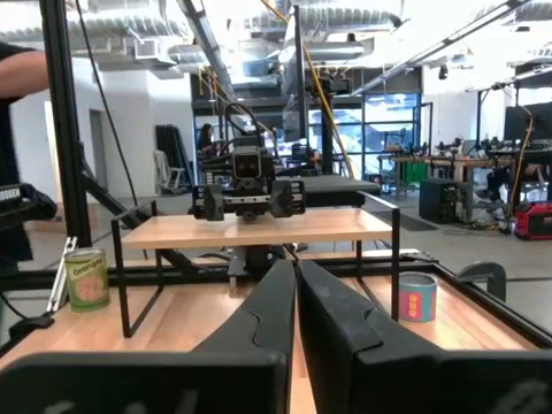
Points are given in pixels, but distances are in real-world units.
Question: I want to know how far the spot at column 376, row 79 is from the spot at column 381, row 130. No need to be exact.
Answer: My estimate is 72 centimetres.

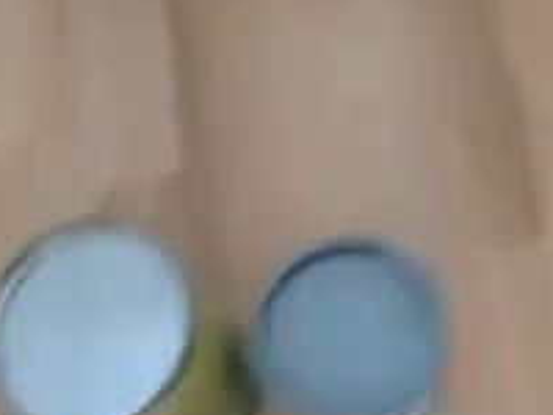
Question: I want to know how far the spot at column 476, row 391 is from the spot at column 78, row 236. No need to be exact.
Answer: My estimate is 15 centimetres.

